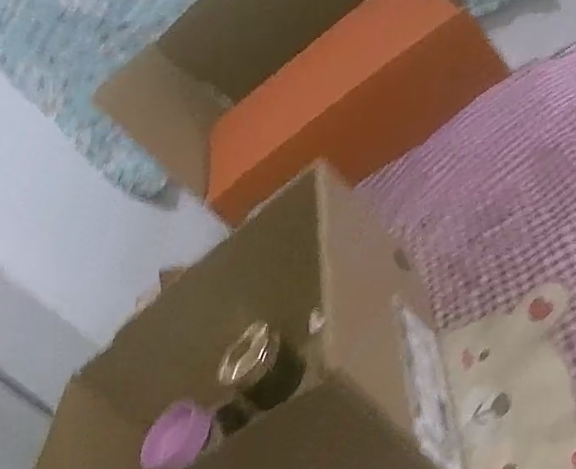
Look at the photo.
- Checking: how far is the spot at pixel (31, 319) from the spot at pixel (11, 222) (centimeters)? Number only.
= 21
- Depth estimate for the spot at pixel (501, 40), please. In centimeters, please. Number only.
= 136
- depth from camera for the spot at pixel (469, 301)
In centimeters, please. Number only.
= 38
